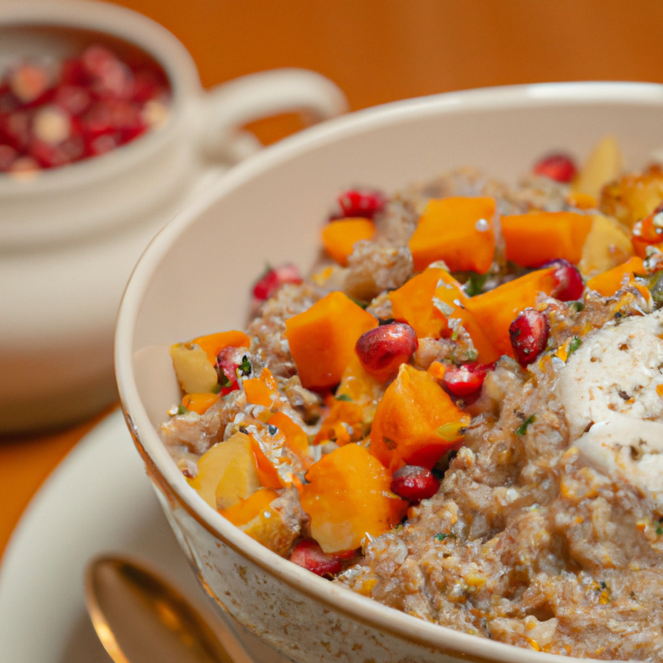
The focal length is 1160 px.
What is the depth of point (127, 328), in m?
0.175
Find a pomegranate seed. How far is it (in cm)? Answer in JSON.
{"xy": [385, 348], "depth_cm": 17.3}
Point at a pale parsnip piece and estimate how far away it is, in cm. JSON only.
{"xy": [226, 473], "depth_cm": 16.7}
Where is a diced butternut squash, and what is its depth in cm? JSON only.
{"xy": [350, 499], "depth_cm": 16.2}
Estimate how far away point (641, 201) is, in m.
0.200
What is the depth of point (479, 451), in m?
0.162
